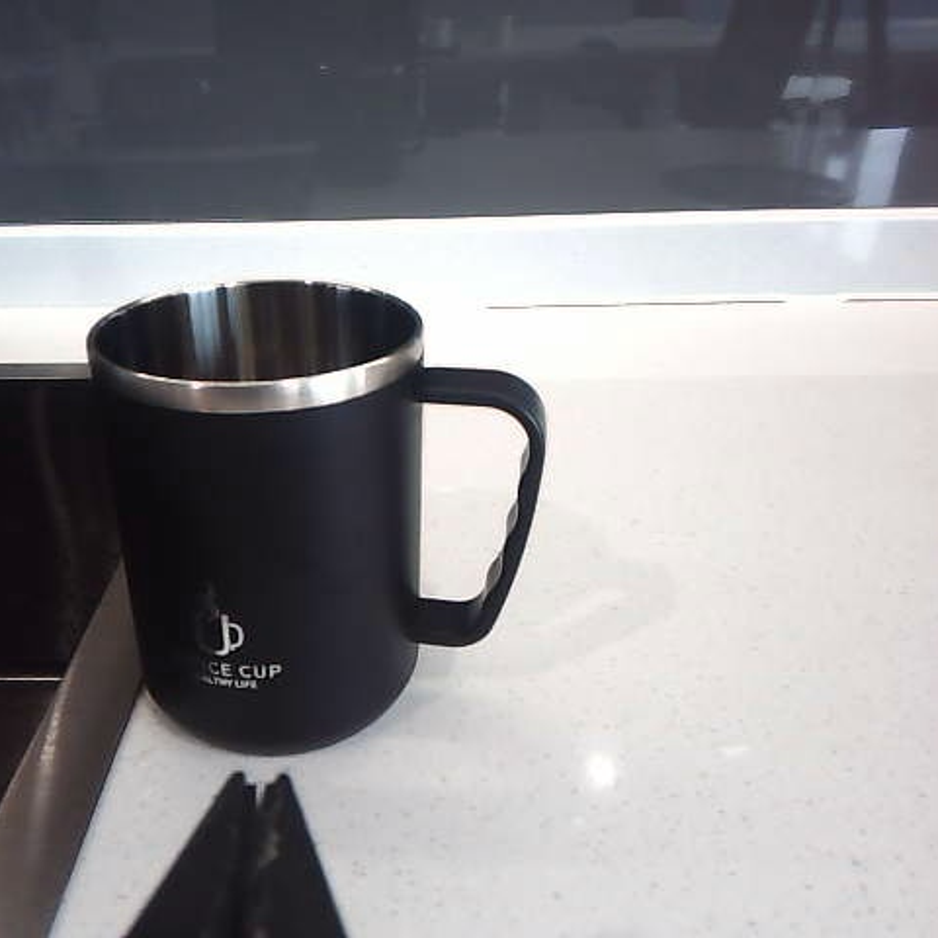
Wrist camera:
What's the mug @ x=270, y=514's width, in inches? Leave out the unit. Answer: 4.2
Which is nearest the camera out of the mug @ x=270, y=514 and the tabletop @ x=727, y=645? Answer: mug
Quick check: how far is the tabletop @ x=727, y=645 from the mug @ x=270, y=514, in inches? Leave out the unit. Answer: 6.4
